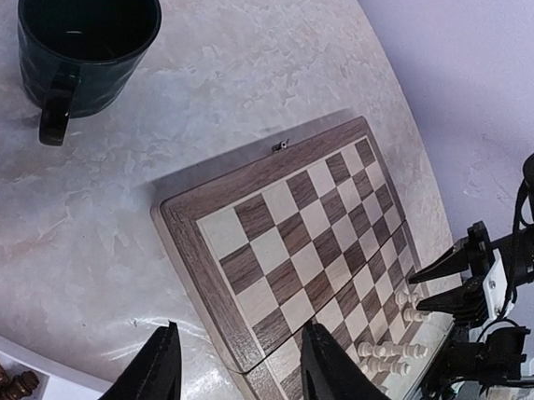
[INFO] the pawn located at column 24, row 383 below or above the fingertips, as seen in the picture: below
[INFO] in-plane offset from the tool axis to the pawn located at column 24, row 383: 5.2 in left, 3.7 in down
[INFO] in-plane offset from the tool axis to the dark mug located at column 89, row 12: 4.3 in left, 4.1 in up
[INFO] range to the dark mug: 8.2 in
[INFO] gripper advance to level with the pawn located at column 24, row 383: 0.5 in
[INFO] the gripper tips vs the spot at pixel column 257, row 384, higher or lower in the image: higher
